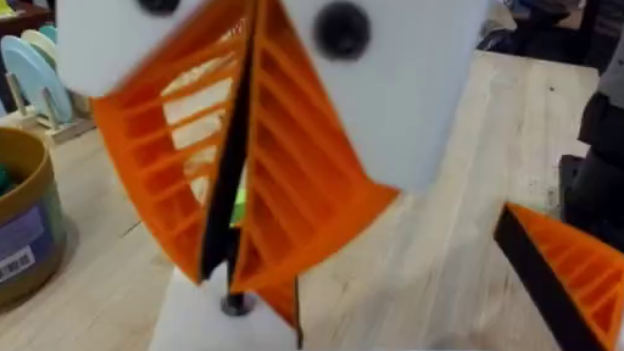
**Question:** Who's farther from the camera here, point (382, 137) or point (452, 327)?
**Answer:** Point (452, 327)

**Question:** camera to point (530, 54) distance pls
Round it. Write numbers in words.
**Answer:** Sixty-seven inches

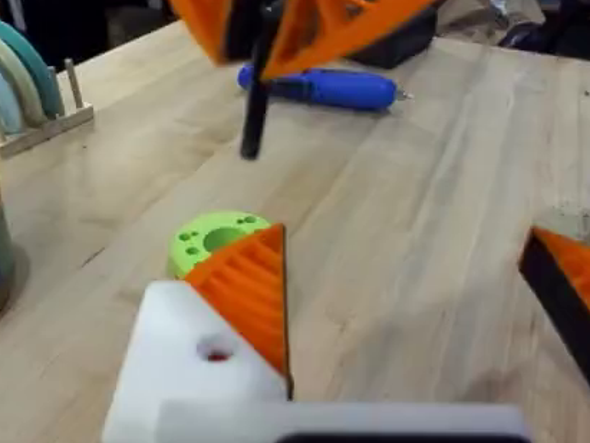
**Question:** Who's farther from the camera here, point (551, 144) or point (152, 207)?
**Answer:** Point (551, 144)

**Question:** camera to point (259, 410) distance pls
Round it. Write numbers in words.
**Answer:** Four inches

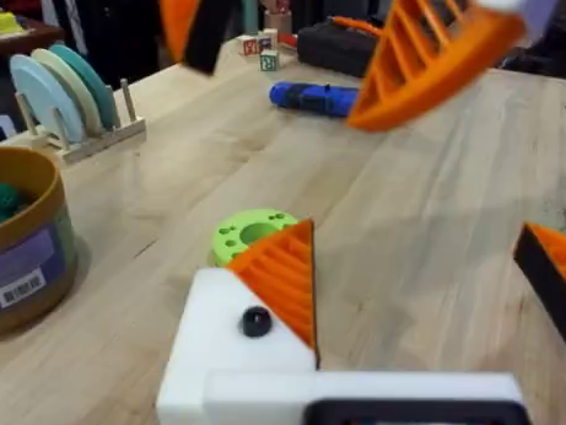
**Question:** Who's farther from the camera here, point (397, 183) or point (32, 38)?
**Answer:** Point (32, 38)

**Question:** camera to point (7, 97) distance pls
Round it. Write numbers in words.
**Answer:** Fifty-eight inches

